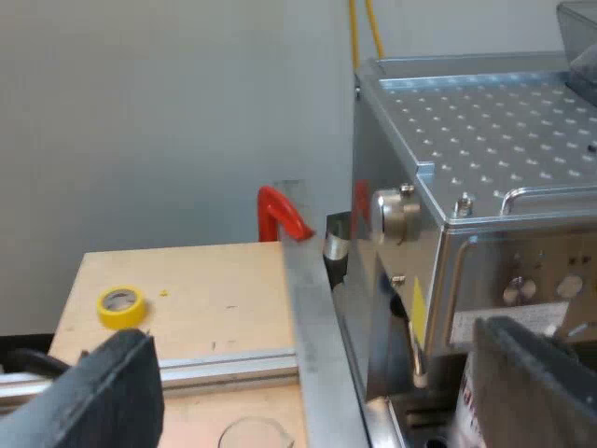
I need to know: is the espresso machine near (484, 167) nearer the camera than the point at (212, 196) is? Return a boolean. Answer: true
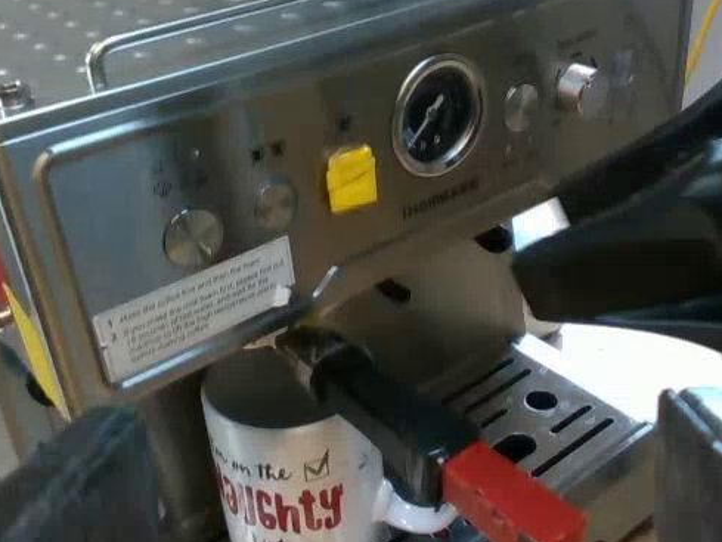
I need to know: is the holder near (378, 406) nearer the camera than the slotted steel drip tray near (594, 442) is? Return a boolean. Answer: true
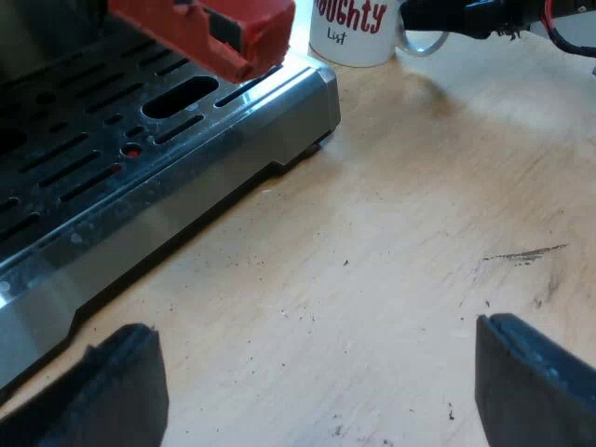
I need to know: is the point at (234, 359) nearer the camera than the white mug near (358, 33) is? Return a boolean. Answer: true
